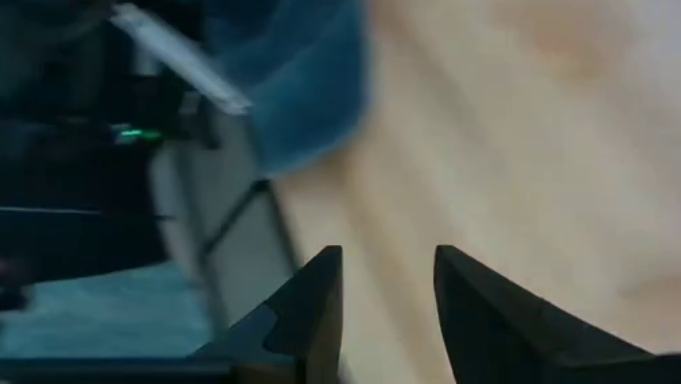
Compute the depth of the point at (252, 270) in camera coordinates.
It's about 0.42 m away.
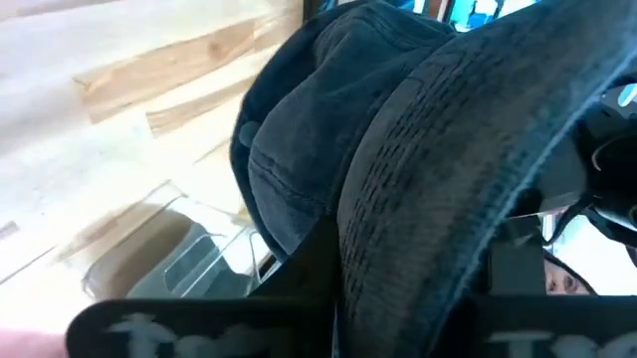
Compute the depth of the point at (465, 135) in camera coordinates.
It's about 0.07 m away.
